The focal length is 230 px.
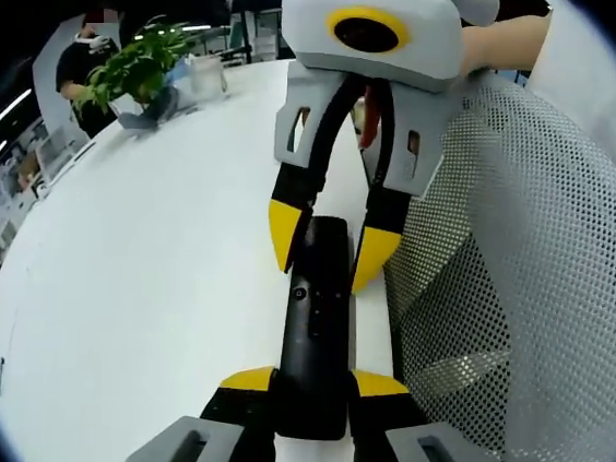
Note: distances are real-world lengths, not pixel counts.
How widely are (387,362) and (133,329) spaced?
19.6 cm

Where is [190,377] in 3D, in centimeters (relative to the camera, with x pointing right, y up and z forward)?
(-8.1, -9.5, 11.8)

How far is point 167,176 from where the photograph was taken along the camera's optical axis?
279 millimetres

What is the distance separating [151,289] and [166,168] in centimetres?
21.0

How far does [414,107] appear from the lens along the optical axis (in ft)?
0.304

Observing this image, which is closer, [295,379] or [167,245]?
[295,379]

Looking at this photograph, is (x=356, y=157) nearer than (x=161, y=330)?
No

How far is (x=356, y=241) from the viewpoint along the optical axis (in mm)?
186

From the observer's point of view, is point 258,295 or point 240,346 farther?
point 258,295

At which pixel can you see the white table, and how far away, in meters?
[152,258], 0.186 meters

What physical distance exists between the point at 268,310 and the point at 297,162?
9.9 cm

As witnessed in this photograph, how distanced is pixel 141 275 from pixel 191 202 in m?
0.097

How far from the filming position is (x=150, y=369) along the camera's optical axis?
4.65 inches

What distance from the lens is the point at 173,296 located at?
0.522ft

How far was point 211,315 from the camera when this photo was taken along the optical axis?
0.489 feet

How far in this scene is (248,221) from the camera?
0.683ft

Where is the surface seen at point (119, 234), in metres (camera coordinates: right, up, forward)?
(-0.228, 0.004, 0.212)

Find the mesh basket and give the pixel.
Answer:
(524,280)

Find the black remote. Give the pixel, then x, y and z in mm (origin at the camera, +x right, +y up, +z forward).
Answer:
[316, 300], at (5, -43, 138)

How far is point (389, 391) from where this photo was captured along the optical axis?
0.070m
